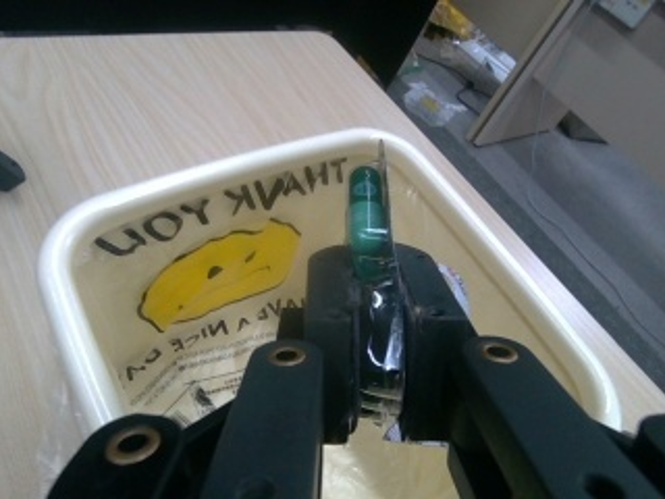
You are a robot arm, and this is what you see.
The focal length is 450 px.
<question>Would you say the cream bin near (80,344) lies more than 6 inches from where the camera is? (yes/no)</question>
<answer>no</answer>
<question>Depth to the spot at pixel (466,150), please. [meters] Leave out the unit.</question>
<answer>1.648</answer>
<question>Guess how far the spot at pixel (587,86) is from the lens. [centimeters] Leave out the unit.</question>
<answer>138.1</answer>
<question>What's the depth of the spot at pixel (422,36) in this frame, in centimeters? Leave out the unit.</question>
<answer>205.9</answer>
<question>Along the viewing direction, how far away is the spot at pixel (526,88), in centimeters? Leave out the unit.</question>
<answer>153.8</answer>
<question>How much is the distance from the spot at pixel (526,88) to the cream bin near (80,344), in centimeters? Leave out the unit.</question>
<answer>169.6</answer>
